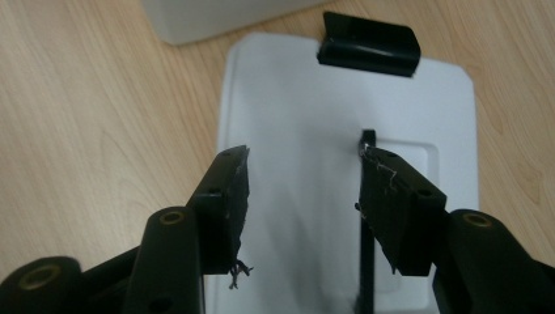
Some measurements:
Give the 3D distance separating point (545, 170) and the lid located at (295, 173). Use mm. 236
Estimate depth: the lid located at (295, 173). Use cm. 16.9
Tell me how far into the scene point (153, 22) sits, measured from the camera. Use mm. 176
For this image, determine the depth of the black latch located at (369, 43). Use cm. 17.7
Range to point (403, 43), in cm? 18.2
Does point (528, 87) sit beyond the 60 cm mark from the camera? Nope
